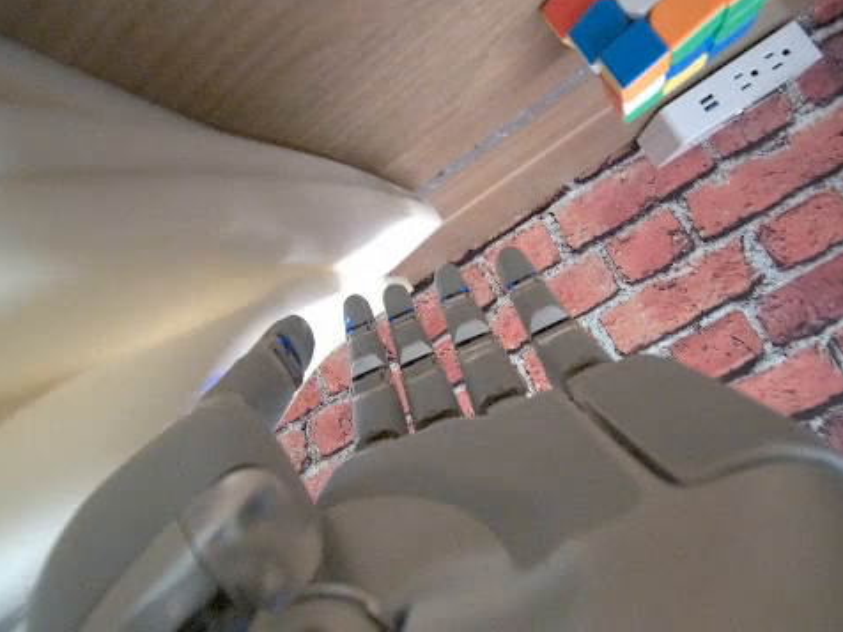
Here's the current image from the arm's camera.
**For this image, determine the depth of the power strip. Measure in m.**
0.386

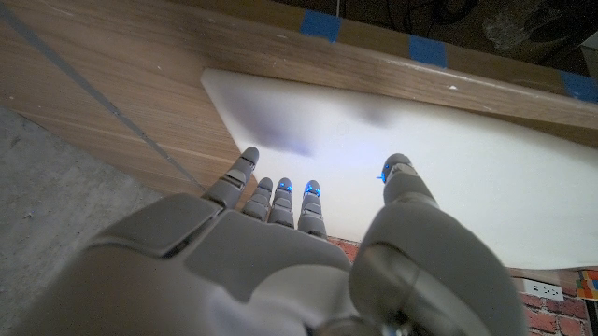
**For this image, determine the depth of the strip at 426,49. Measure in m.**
0.124

